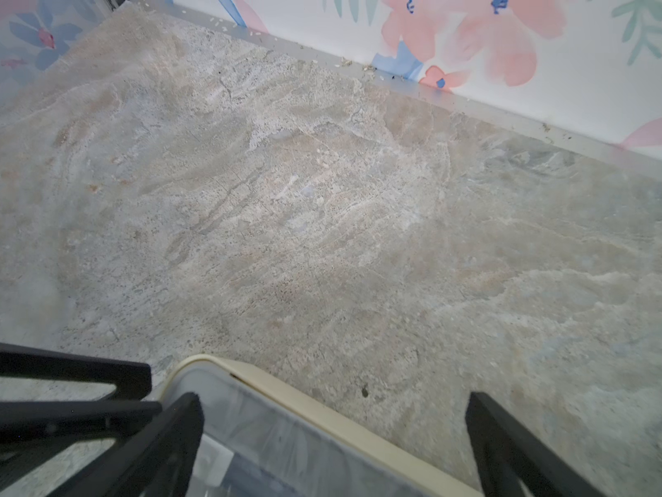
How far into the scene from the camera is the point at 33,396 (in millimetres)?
179

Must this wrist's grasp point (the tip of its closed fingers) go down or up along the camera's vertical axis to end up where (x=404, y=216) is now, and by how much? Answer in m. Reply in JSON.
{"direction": "up", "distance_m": 0.074}

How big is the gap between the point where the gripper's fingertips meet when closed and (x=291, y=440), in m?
0.033

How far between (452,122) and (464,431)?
0.765 feet

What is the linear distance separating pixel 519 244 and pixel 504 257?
0.055 ft

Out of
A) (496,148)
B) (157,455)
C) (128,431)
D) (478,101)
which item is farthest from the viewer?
(478,101)

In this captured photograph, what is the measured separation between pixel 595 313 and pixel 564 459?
9.1 centimetres

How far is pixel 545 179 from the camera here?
22.8 centimetres

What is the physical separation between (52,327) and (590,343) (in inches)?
14.23

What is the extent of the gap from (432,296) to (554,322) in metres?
0.083

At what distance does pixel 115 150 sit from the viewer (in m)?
0.252

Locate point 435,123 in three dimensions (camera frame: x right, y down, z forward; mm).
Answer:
(97, -108, 255)

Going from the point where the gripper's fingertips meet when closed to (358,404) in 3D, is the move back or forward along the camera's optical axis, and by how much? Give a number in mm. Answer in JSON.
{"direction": "forward", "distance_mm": 74}

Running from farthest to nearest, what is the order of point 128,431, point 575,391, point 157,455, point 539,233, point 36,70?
point 36,70, point 539,233, point 575,391, point 128,431, point 157,455

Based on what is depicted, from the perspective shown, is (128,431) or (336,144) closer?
(128,431)

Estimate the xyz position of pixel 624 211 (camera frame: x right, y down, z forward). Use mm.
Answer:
(236, -28, 216)

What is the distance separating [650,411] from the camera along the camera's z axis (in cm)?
16.4

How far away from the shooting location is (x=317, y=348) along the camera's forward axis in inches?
7.17

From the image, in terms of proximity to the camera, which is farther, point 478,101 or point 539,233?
point 478,101

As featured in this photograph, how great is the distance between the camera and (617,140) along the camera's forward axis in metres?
0.235

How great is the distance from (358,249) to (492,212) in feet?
0.368

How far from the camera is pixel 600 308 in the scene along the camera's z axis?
0.187 m

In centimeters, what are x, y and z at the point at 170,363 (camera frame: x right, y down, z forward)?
(-10.2, 6.9, 18.2)

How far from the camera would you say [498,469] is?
0.260 feet

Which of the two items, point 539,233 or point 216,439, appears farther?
point 539,233

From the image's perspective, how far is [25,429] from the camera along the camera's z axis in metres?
0.084

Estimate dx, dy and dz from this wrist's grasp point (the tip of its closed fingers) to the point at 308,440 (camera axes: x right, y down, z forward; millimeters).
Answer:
(-12, 21, 17)
